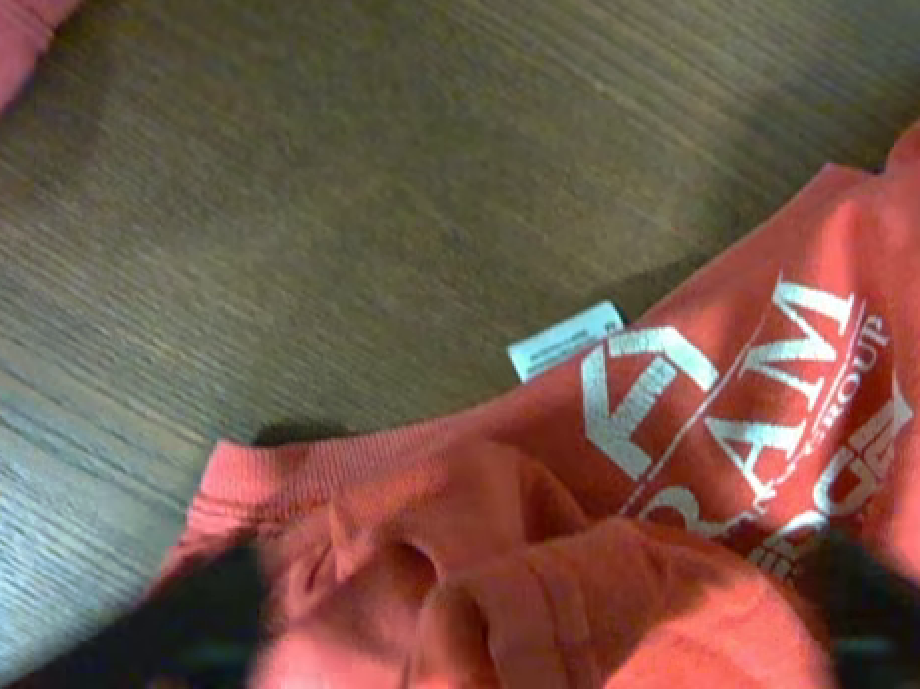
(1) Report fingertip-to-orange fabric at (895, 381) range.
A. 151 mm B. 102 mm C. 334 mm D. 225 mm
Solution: B.
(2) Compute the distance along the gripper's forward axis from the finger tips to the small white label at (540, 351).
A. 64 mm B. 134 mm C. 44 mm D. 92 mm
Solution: D.
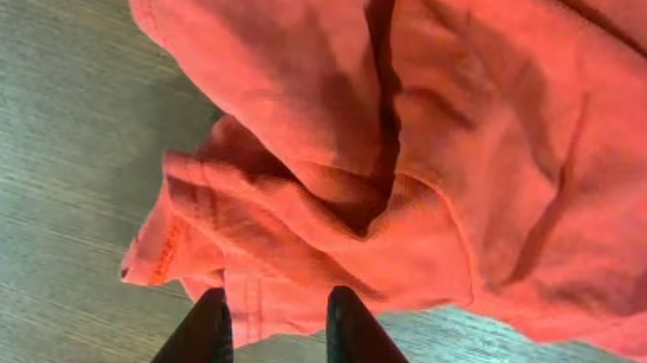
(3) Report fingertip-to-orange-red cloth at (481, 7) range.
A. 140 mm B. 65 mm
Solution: A.
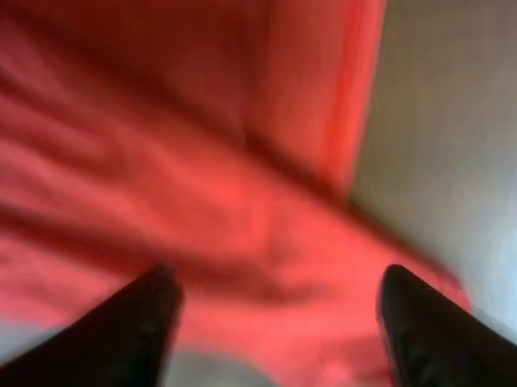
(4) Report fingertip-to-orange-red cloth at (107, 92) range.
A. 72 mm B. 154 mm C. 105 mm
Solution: B.
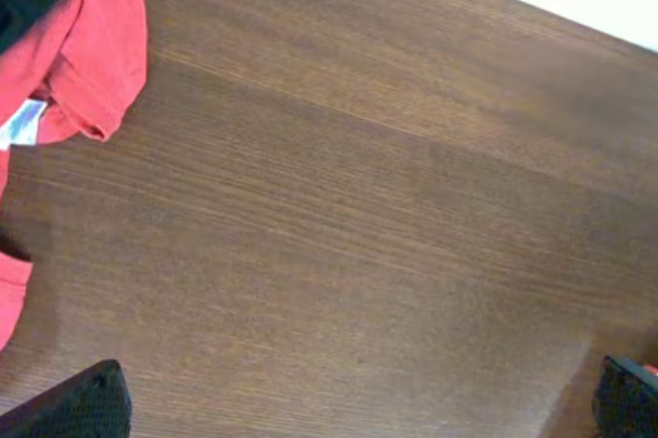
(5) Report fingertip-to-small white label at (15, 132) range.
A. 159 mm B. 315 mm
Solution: B.
